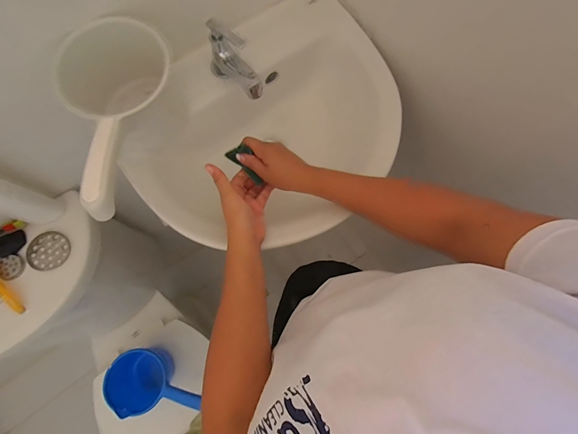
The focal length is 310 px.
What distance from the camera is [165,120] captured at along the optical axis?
1.669 feet

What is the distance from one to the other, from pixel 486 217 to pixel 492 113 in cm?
23.7

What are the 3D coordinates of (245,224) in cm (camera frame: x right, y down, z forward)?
(-5.7, 1.0, 41.0)

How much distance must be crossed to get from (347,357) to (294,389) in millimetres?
44

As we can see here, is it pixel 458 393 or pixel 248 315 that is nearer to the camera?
pixel 458 393

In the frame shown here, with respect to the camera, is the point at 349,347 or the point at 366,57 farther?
the point at 366,57

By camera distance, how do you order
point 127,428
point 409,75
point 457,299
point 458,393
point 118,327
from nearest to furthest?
point 458,393, point 457,299, point 409,75, point 127,428, point 118,327

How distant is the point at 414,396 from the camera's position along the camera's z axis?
0.187 m

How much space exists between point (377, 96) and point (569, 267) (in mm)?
405

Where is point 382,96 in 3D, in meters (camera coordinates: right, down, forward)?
(0.159, -0.206, 0.532)

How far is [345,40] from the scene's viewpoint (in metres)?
0.574

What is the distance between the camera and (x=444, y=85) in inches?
19.49

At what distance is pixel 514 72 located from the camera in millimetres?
402

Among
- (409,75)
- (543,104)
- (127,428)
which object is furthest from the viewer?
(127,428)

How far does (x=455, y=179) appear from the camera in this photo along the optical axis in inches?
21.29

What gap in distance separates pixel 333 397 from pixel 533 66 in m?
0.438

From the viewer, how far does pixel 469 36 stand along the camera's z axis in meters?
0.429

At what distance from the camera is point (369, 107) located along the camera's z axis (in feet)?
1.785

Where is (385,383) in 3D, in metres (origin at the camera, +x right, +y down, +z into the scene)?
(0.061, 0.107, 0.200)

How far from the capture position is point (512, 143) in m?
0.444

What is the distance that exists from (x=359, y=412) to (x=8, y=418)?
1.655 metres

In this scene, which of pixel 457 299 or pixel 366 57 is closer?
pixel 457 299

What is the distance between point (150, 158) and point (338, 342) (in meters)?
0.392
